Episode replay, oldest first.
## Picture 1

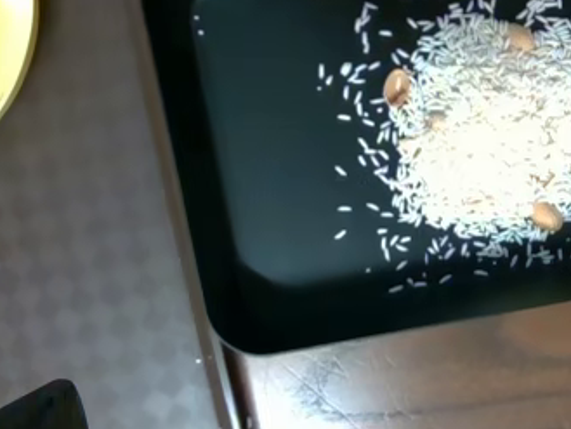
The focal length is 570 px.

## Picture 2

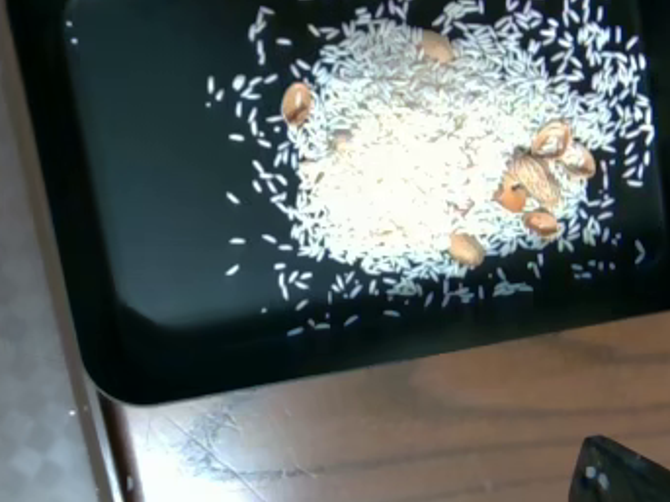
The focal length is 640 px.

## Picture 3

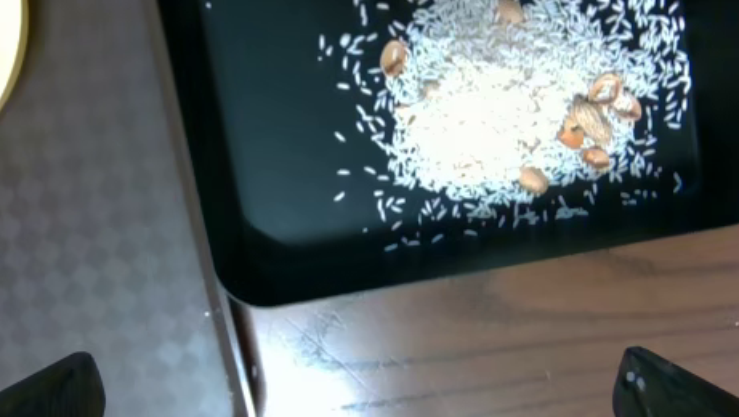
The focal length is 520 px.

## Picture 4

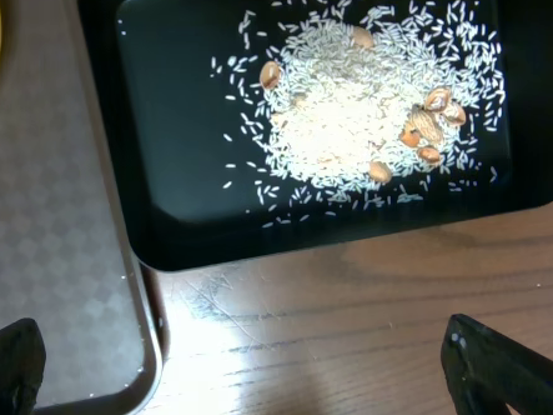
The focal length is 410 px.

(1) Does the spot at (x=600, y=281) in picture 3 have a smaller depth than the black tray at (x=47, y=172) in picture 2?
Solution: no
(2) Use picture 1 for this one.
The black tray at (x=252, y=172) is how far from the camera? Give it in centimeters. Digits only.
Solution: 28.8
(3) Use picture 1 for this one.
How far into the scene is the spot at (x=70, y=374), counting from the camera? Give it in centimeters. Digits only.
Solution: 30.8
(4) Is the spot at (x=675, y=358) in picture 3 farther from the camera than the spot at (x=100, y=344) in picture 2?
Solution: yes
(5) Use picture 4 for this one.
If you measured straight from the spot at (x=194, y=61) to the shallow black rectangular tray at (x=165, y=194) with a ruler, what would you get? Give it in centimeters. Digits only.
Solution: 9.1
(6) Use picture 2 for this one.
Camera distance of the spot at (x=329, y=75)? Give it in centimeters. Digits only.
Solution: 28.0
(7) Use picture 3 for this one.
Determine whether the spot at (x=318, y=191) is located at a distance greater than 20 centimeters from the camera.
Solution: yes
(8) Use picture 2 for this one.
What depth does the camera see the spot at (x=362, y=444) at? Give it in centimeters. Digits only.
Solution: 29.8
